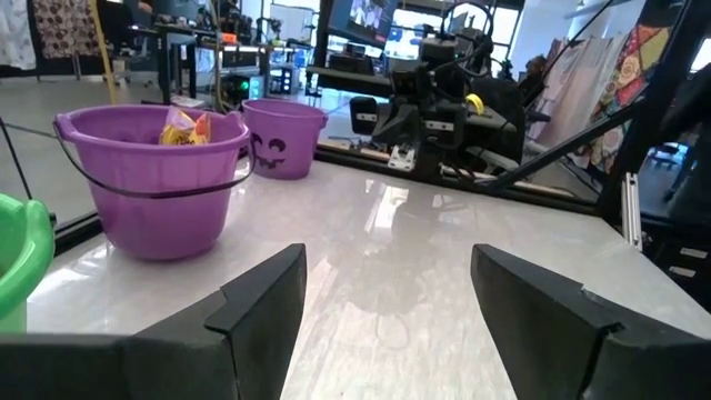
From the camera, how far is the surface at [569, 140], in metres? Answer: 0.713 m
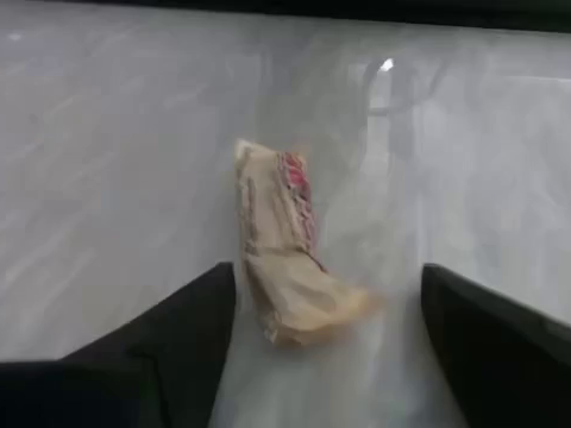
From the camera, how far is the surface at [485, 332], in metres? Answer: 0.075 m
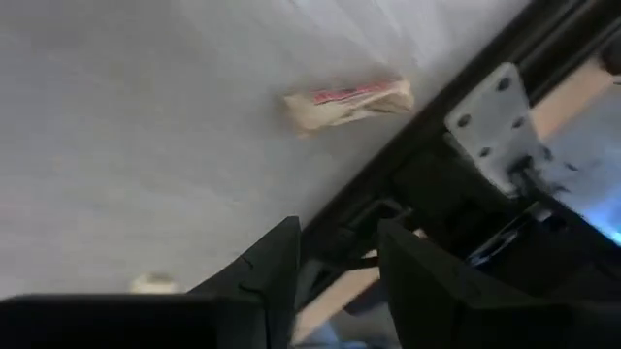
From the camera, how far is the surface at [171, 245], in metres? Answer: 0.204 m
